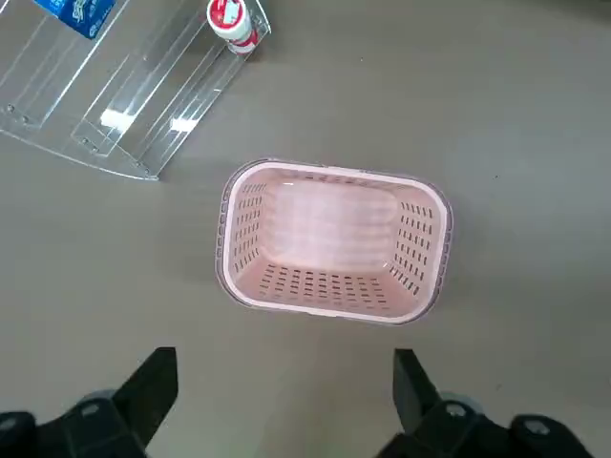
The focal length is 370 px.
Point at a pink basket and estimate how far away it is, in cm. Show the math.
Position in the image: (329, 171)
Endpoints: (217, 227), (446, 256)
Apparent size = sqrt((446 - 217)^2 + (256 - 227)^2) = 231 px
Physical size: about 30.1 cm
Depth = focal length * physical size / apparent size = 370 * 30.1 / 231 = 48.2 cm
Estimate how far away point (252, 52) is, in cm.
60.9
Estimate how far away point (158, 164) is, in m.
0.638
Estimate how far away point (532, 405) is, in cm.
70.3
